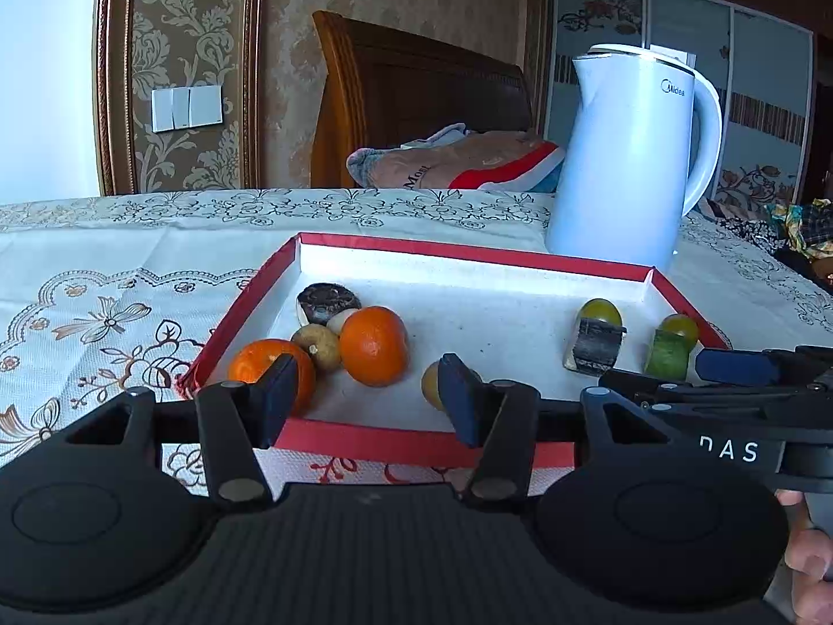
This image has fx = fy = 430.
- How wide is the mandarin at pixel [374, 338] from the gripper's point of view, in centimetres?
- roughly 3.5cm
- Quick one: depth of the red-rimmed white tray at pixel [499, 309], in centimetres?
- roughly 31.4cm
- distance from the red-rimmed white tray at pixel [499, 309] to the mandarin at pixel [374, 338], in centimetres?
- roughly 13.6cm
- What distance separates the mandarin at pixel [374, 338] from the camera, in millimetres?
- roughly 216mm
